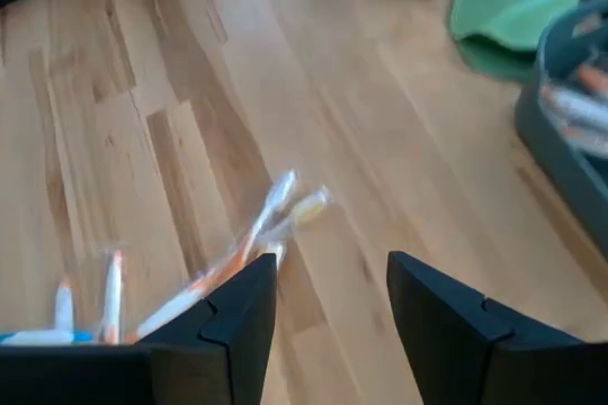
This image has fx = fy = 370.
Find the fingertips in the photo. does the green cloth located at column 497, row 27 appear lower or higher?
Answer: In the photo, the green cloth located at column 497, row 27 appears higher than the fingertips.
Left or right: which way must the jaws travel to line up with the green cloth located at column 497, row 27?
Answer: Confirmed: right.
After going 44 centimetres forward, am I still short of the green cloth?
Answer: No
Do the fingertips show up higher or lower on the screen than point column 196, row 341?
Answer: The fingertips are higher in the photo.
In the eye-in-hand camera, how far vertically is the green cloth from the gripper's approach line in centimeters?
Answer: Go 8.6 centimetres up.
